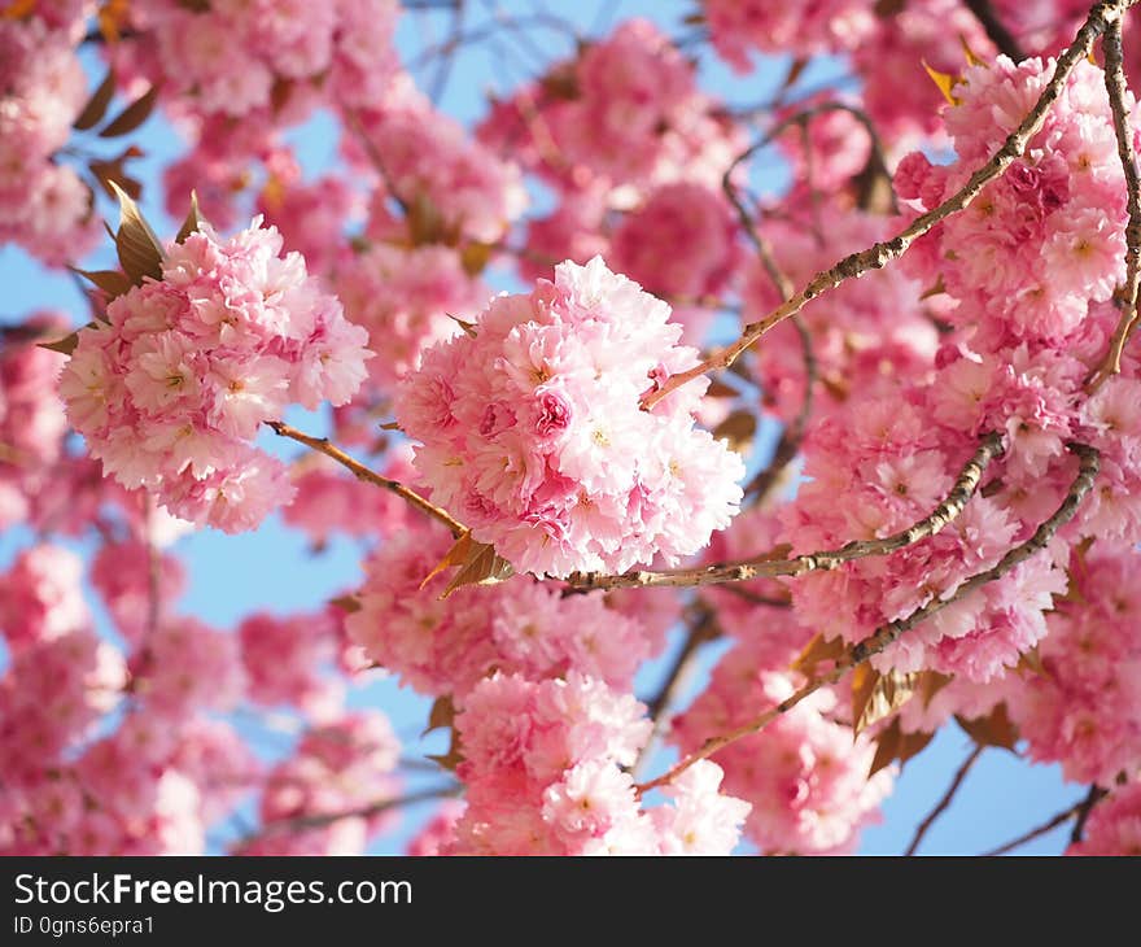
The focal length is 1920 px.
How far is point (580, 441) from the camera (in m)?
0.625
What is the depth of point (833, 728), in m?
0.919
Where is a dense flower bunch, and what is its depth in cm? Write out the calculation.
Location: (571, 430)
Endpoints: (449, 341), (711, 531)
Span in pixels = sqrt((711 - 449)^2 + (531 - 341)^2) = 324 px
Real span: about 10.8 cm
Depth = focal length * real span / span in pixels = 1920 * 10.8 / 324 = 64.0 cm
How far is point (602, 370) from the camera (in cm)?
64.0
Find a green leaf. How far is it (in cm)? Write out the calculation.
Location: (136, 241)
Endpoints: (114, 182), (147, 275)
Span in pixels = sqrt((147 - 114)^2 + (275 - 182)^2) = 99 px
Real span: about 3.6 cm
Depth = focal length * real span / span in pixels = 1920 * 3.6 / 99 = 69.8 cm
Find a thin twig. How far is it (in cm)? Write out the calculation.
Location: (906, 622)
Endpoints: (638, 789), (1097, 470)
Span in pixels = sqrt((1097 - 638)^2 + (789 - 470)^2) = 559 px
Real span: about 20.9 cm
Depth = focal length * real span / span in pixels = 1920 * 20.9 / 559 = 71.8 cm
